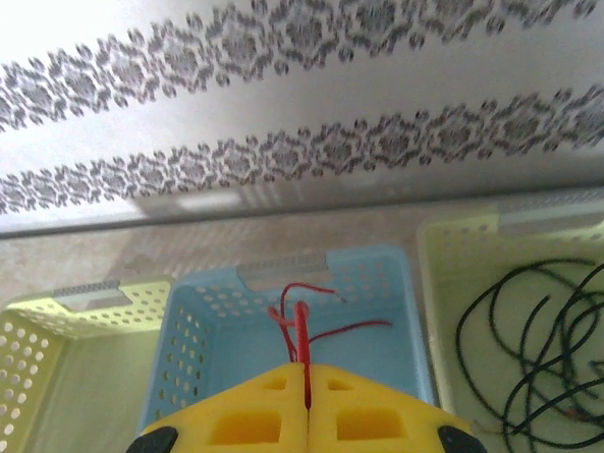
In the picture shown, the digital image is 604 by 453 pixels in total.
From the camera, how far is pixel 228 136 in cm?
43.8

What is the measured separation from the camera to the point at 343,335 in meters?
0.374

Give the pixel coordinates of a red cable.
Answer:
[304, 326]

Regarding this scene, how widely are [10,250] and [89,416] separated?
0.355 metres

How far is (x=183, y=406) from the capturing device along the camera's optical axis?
340 mm

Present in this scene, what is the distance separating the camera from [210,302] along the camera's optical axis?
0.383 metres

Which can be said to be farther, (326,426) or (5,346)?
(5,346)

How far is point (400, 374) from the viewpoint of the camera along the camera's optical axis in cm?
33.9

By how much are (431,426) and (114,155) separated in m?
0.502

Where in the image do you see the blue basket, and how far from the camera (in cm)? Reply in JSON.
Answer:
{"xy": [209, 351], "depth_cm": 39.3}

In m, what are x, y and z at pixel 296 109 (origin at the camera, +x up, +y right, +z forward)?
(0.116, -0.005, 0.399)

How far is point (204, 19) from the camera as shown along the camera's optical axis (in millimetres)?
338

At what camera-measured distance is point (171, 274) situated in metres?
0.491

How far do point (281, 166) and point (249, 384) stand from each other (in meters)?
0.399

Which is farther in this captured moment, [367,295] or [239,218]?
[239,218]

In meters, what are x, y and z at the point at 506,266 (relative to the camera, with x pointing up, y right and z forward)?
(-0.036, 0.186, 0.361)

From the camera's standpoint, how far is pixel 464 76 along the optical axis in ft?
1.146

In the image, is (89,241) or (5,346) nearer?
(5,346)

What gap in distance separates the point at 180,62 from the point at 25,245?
17.07 inches
